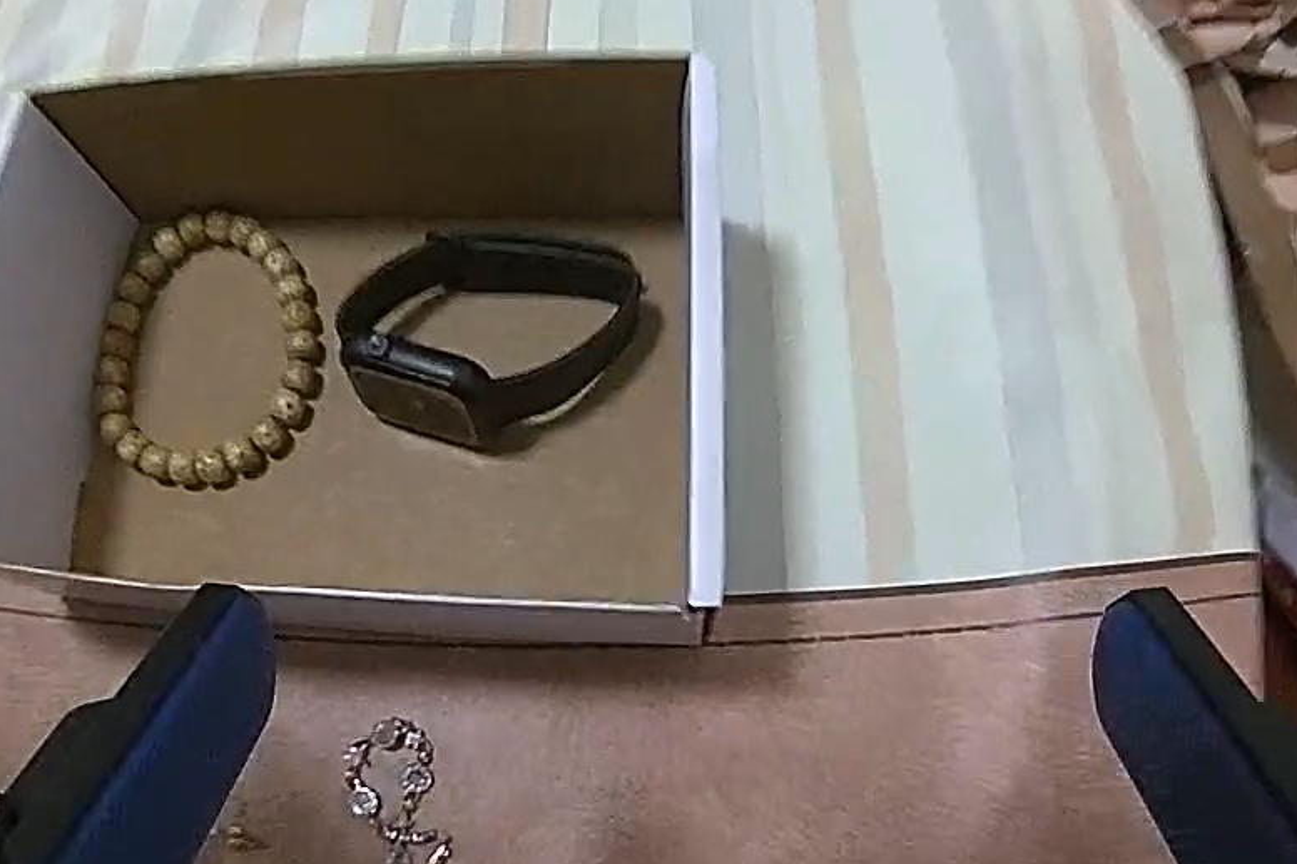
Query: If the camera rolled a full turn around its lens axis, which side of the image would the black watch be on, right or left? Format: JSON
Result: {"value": "left"}
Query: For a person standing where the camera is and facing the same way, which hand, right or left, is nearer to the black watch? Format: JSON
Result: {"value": "left"}
